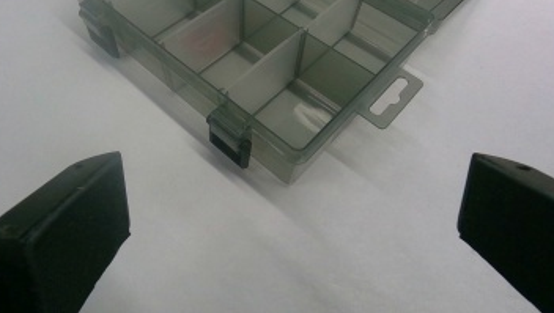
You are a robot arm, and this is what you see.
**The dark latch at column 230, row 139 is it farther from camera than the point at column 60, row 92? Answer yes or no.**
No.

